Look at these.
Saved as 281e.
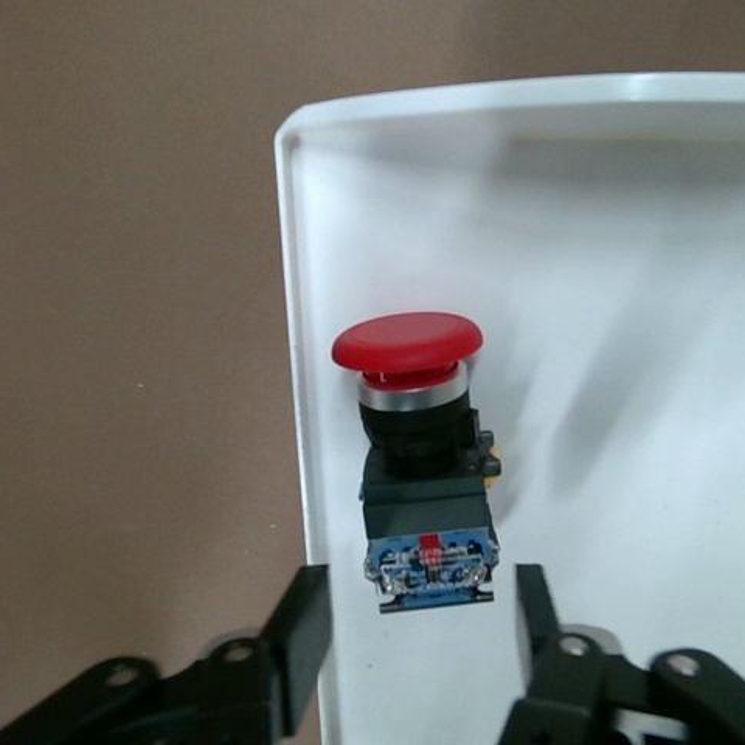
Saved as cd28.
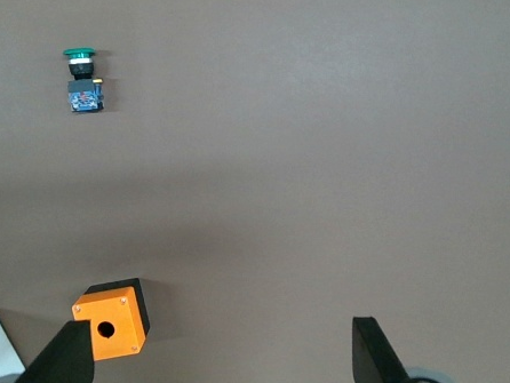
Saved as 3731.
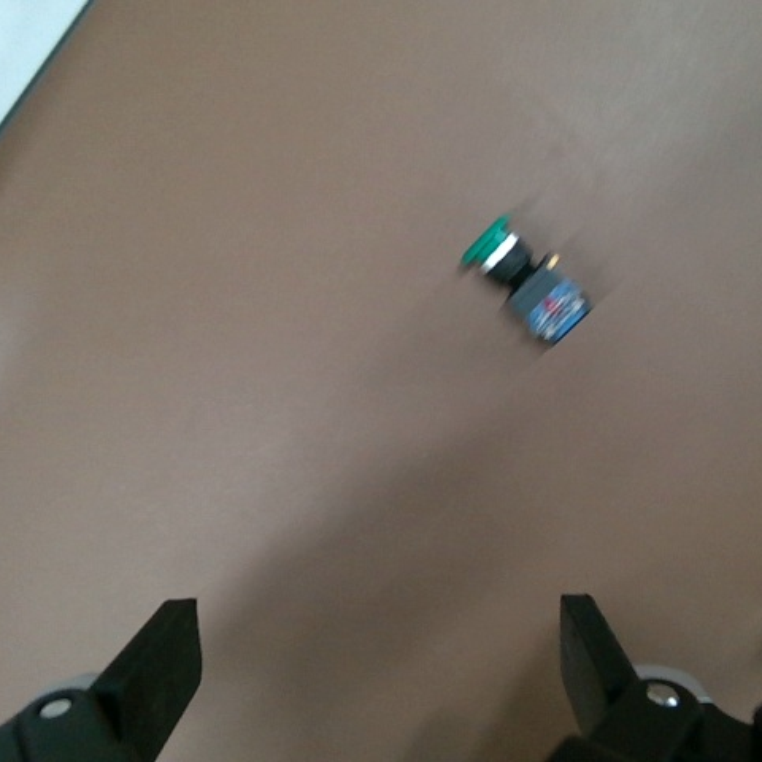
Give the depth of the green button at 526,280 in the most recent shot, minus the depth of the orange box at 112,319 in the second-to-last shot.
-18.7 cm
